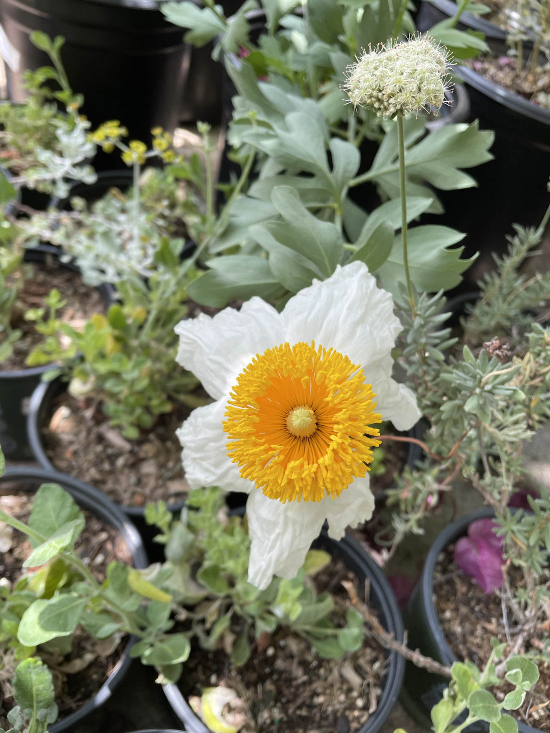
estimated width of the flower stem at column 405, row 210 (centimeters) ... 0.2
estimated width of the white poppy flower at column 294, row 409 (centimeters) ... 13.7
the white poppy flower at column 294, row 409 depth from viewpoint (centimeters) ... 35.3
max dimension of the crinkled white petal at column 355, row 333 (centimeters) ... 7.2
